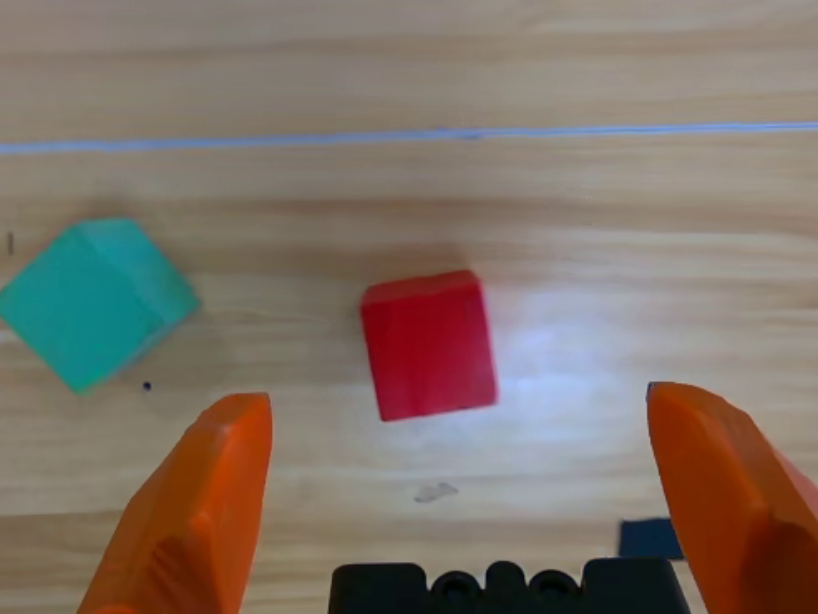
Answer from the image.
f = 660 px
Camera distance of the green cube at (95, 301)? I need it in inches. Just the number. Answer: 8.1
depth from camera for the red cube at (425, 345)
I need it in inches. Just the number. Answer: 8.3
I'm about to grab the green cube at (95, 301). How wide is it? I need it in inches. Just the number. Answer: 2.1
